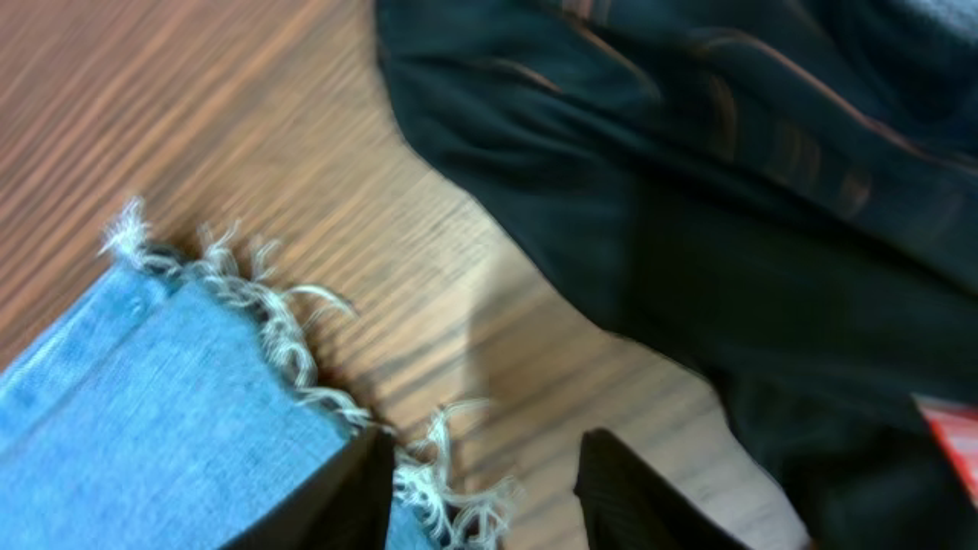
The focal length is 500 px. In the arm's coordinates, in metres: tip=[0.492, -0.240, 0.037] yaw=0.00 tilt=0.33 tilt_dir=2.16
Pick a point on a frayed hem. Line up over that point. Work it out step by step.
Frayed hem: at (483, 511)
Where the gripper would land: (512, 378)
Offset right in the picture: about -0.008 m
Offset up in the picture: about -0.041 m
Picture right, in the arm's axes = (cos(yaw), sin(yaw)) = (cos(0.00), sin(0.00)) = (1.000, 0.000)
Picture up, in the arm's axes = (-sin(yaw), cos(yaw)) = (0.000, 1.000)
Move = offset right * picture right + offset up * picture up = -0.008 * (1.000, 0.000) + (-0.041) * (0.000, 1.000) = (-0.008, -0.041) m
New position = tip + move = (0.492, -0.240) + (-0.008, -0.041) = (0.484, -0.281) m
Length of the move = sqrt((-0.008)^2 + (-0.041)^2) = 0.042 m
Lined up before the move (within 0.02 m)? 0.042 >= 0.02, so no
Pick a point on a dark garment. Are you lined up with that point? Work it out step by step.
Dark garment: at (728, 196)
Where the gripper would land: (512, 378)
Offset right in the picture: about 0.047 m
Offset up in the picture: about 0.049 m
Picture right, in the arm's axes = (cos(yaw), sin(yaw)) = (cos(0.00), sin(0.00)) = (1.000, 0.000)
Picture up, in the arm's axes = (-sin(yaw), cos(yaw)) = (0.000, 1.000)
Move = offset right * picture right + offset up * picture up = 0.047 * (1.000, 0.000) + 0.049 * (0.000, 1.000) = (0.047, 0.049) m
New position = tip + move = (0.492, -0.240) + (0.047, 0.049) = (0.539, -0.191) m
Length of the move = sqrt(0.047^2 + 0.049^2) = 0.068 m
Lined up (within 0.02 m)? 0.068 >= 0.02, so no
